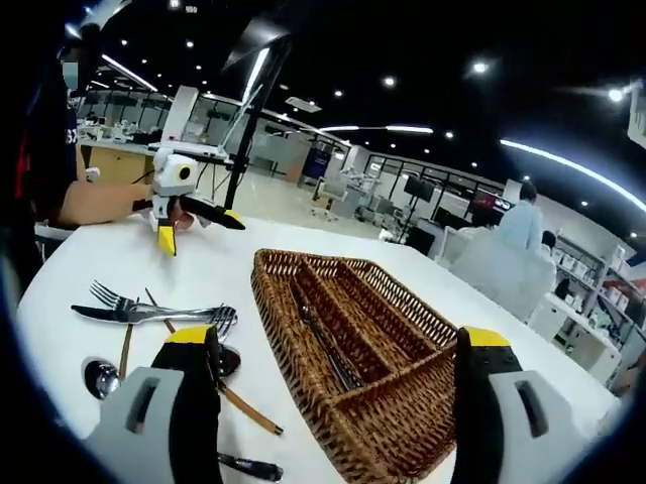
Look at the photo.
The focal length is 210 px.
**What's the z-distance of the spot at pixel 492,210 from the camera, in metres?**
Maybe 2.284 metres.

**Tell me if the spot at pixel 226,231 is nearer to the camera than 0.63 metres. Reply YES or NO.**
YES

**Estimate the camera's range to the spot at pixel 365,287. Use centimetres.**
It's 33.9 centimetres away.

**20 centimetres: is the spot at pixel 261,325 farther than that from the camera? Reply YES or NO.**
YES

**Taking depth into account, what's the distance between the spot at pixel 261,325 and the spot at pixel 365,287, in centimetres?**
I'd say 17.5 centimetres.

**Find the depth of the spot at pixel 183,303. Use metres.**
0.213 metres or so.

